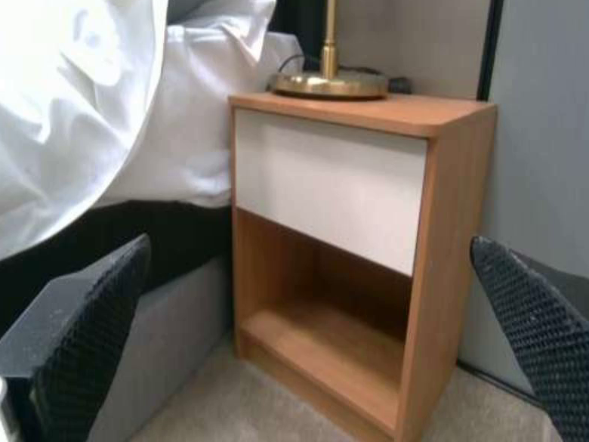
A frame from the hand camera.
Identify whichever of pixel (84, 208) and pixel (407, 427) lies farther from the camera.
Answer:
Pixel (407, 427), I'd say.
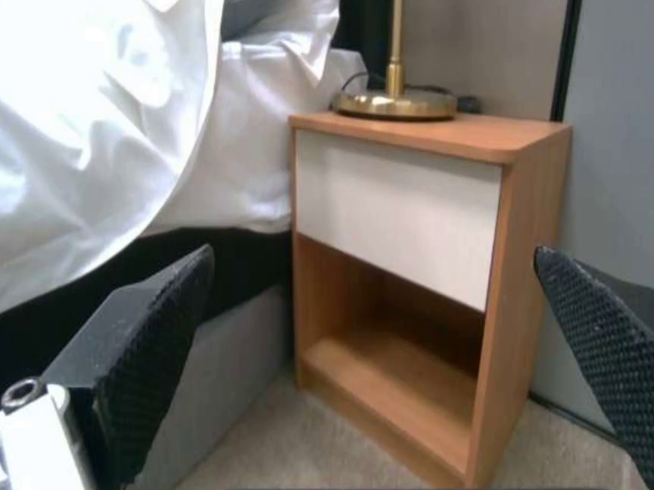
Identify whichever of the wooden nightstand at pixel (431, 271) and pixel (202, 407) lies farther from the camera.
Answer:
Pixel (202, 407), I'd say.
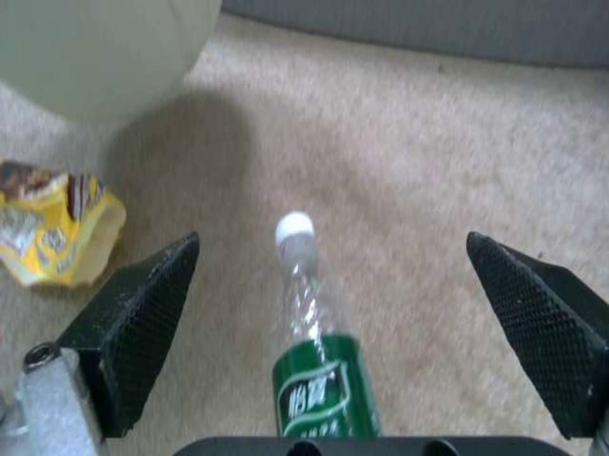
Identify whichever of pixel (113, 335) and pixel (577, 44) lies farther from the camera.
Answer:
Pixel (577, 44), I'd say.
